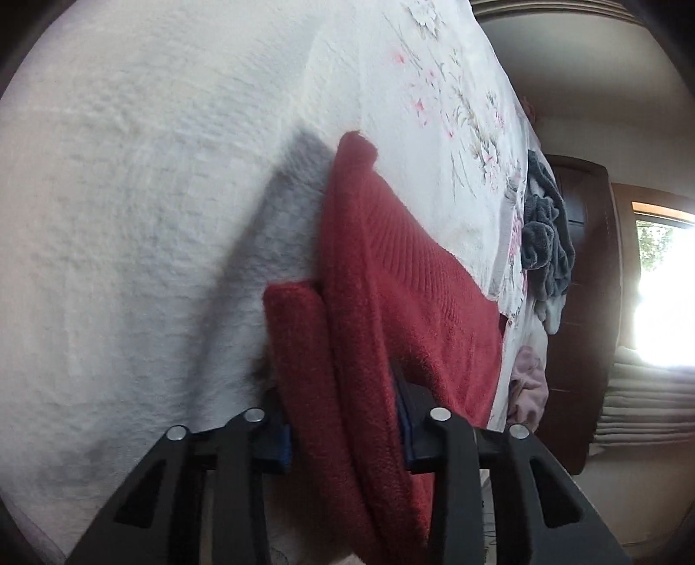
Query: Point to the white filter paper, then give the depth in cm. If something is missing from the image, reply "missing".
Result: missing
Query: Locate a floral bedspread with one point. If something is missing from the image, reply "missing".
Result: <442, 86>
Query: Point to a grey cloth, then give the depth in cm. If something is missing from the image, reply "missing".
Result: <546, 234>, 56.5 cm
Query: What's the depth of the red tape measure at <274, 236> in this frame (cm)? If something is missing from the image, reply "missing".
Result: missing
